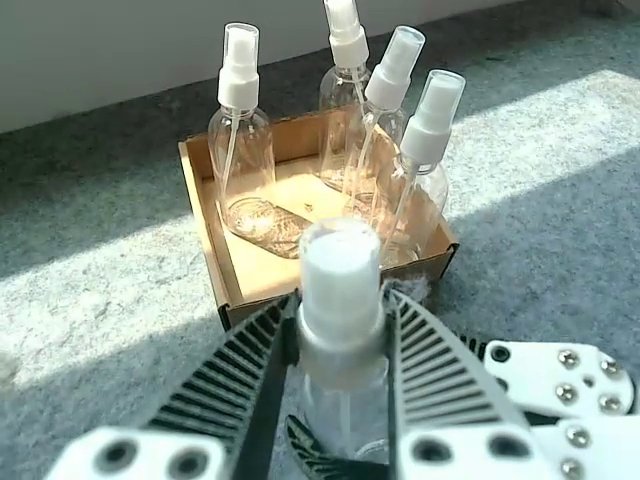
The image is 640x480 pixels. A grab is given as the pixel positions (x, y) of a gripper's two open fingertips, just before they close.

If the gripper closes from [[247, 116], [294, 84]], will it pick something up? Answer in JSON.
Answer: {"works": false, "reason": "slips"}

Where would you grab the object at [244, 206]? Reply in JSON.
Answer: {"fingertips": [[217, 99], [264, 69]]}

